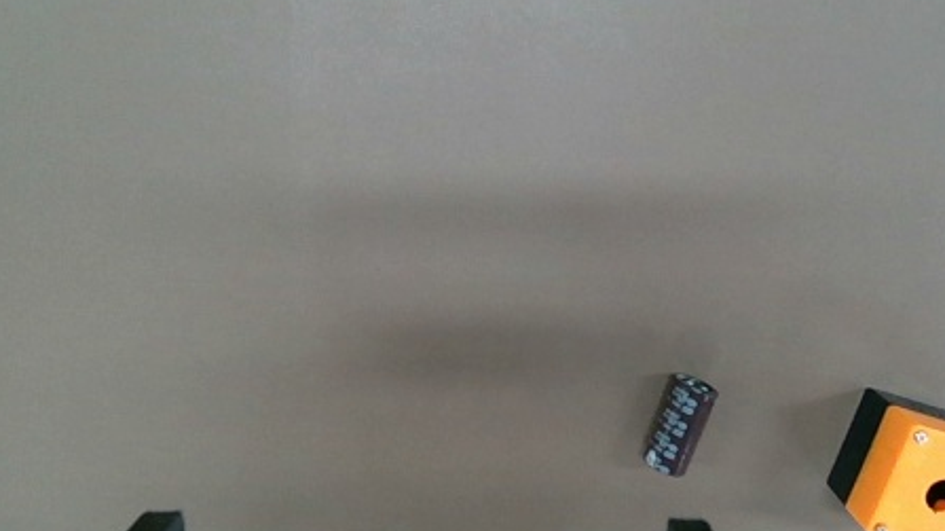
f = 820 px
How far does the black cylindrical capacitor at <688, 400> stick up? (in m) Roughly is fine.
0.03 metres
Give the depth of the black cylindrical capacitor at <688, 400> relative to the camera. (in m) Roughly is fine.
0.53 metres
